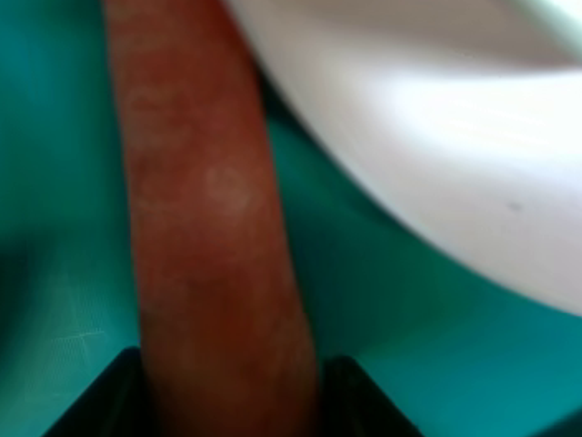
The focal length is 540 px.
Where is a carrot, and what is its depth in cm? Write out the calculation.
Location: (227, 345)
Edge pixels: (129, 195), (275, 176)
Size in pixels = sqrt((275 - 129)**2 + (195 - 176)**2) = 147 px
Real size ~ 2.4 cm
Depth = focal length * real size / size in pixels = 540 * 2.4 / 147 = 8.8 cm
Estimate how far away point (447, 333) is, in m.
0.105
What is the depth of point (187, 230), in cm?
8.2
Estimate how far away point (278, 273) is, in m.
0.086
